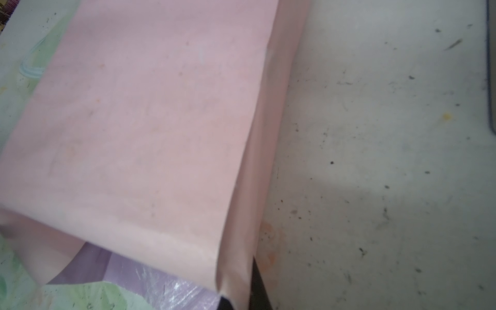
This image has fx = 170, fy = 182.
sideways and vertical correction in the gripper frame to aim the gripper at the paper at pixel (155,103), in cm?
3.3 cm left, 7.7 cm up
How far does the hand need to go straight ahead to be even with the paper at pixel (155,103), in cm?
~1.0 cm
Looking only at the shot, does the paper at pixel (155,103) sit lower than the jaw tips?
no
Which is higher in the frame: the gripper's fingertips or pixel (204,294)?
the gripper's fingertips
